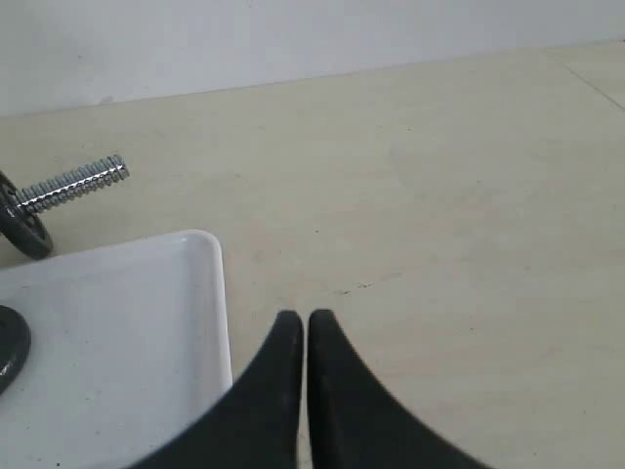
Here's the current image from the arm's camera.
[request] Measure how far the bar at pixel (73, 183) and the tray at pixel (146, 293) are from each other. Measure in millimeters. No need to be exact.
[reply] 105
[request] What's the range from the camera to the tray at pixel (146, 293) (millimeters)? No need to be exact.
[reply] 366
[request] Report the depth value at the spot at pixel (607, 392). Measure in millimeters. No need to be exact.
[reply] 269
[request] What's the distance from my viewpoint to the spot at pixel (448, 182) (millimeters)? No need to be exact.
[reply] 438
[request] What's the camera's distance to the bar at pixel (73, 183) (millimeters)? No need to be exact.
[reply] 380
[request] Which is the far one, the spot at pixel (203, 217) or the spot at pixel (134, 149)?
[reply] spot at pixel (134, 149)
